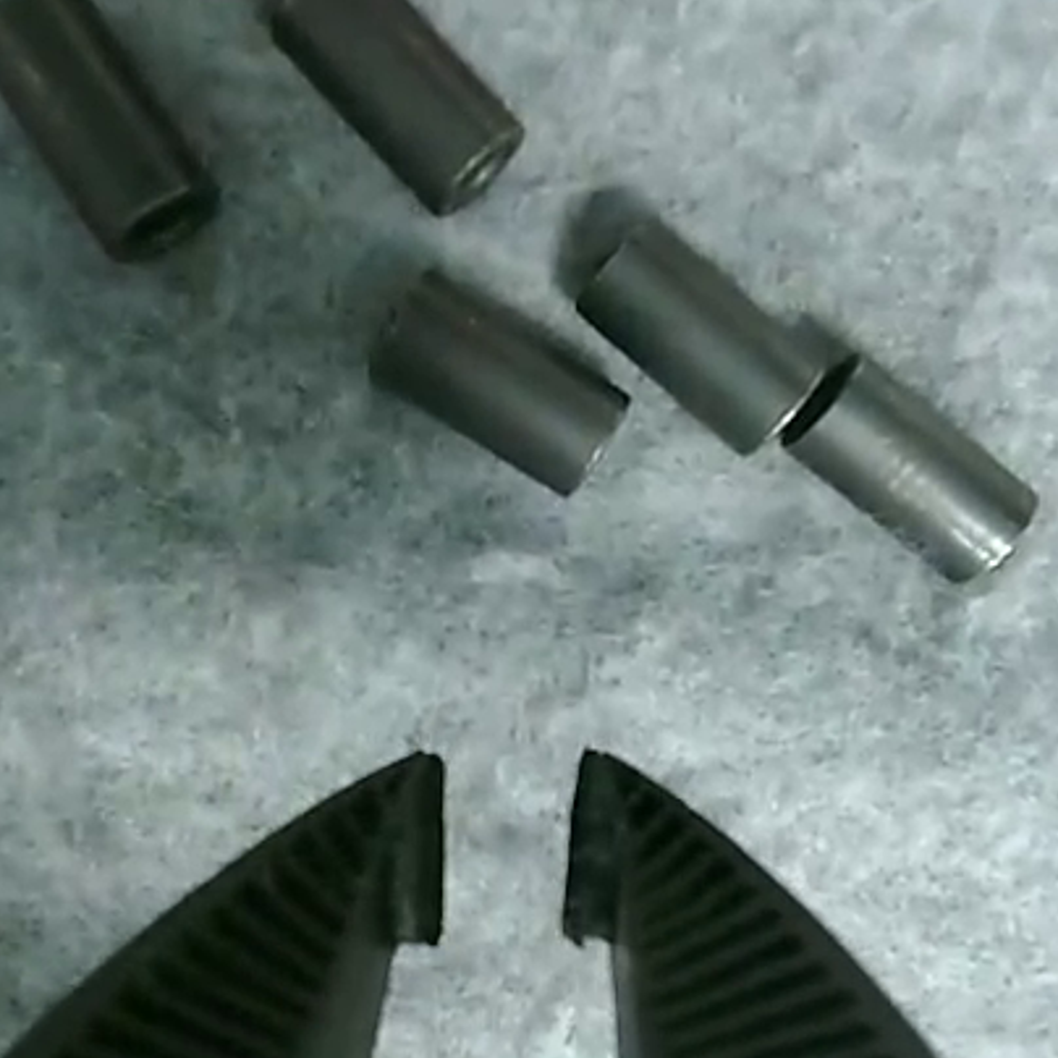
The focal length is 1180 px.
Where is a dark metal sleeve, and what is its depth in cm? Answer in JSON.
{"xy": [58, 64], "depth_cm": 15.8}
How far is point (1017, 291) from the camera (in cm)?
18.2
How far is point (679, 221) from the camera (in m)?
0.178
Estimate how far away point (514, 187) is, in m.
0.176
